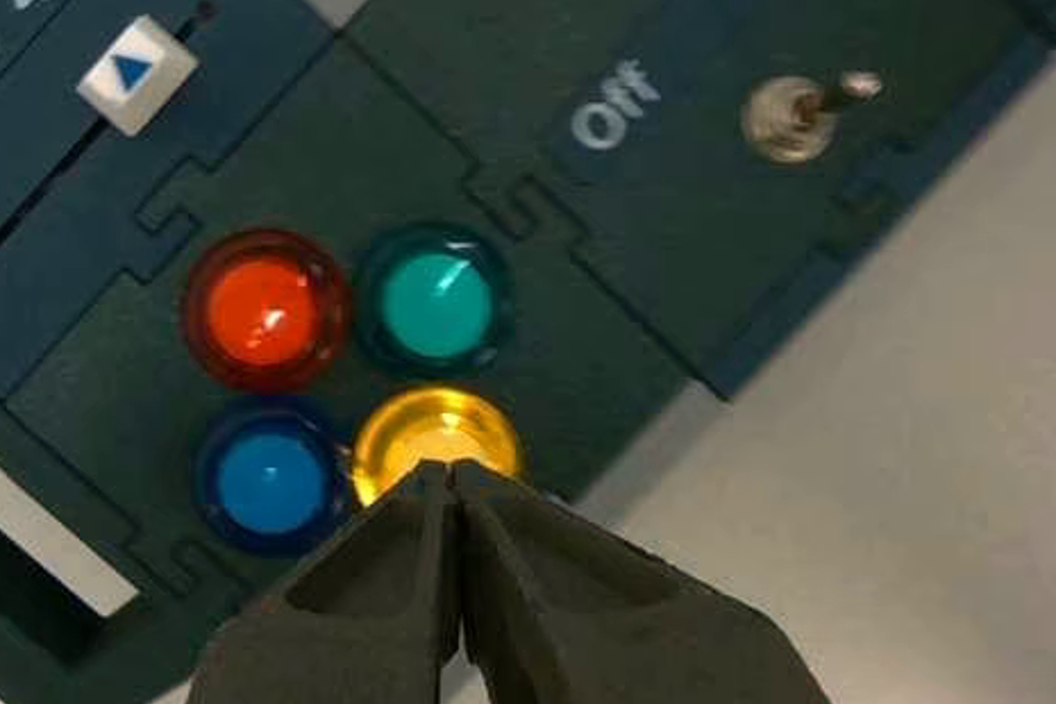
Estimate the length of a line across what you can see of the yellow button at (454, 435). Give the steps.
True size ≈ 3.2 cm
Edge pixels: (352, 453), (511, 426)
Apparent size = √((511 − 352)² + (453 − 426)²) = 161 px
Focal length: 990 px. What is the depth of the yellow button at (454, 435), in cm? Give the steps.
Distance = focal length × true size ÷ apparent size = 990 × 3.2 ÷ 161 = 19.7 cm
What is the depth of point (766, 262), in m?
0.199
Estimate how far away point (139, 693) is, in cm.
20.1
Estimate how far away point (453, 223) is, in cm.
19.5
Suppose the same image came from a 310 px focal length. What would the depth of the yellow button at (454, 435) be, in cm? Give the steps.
Distance = focal length × true size ÷ apparent size = 310 × 3.2 ÷ 161 = 6.2 cm
